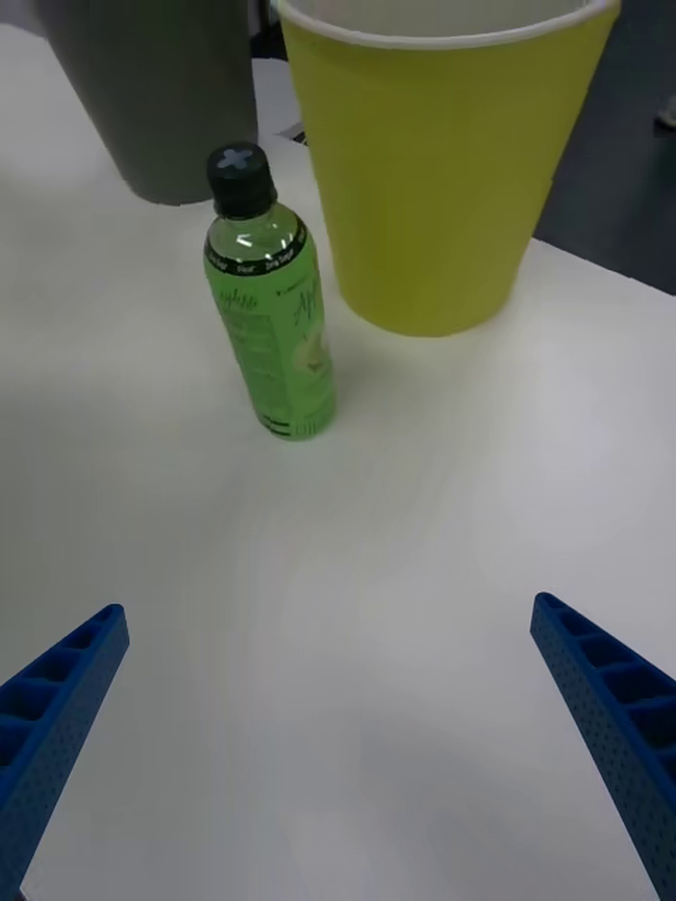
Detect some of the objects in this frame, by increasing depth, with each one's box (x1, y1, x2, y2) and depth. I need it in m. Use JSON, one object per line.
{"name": "green bottle", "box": [204, 142, 335, 441], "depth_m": 0.284}
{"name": "yellow bucket", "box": [280, 0, 620, 335], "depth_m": 0.297}
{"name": "dark gray bucket", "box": [37, 0, 256, 204], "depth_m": 0.473}

